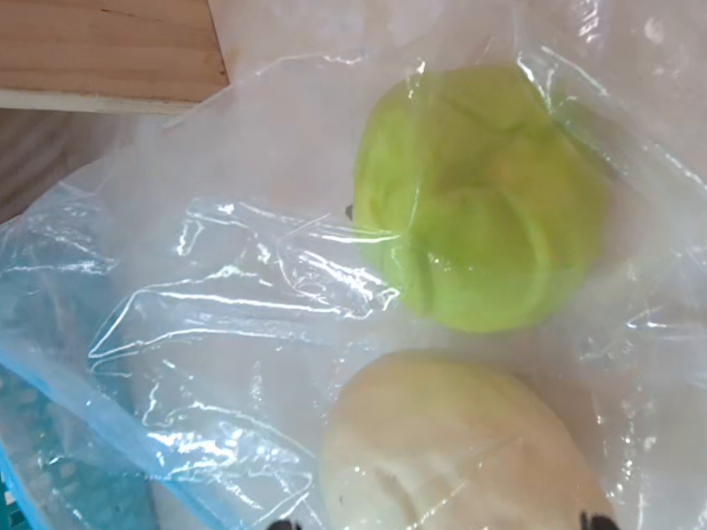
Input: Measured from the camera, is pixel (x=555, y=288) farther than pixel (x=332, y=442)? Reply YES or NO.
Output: NO
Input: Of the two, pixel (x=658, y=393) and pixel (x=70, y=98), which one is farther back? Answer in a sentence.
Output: Measured from the camera, the farther of pixel (x=658, y=393) and pixel (x=70, y=98) is pixel (x=70, y=98).
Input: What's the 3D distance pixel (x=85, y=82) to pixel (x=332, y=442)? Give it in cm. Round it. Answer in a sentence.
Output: The estimated distance from pixel (x=332, y=442) to pixel (x=85, y=82) is 16 cm.
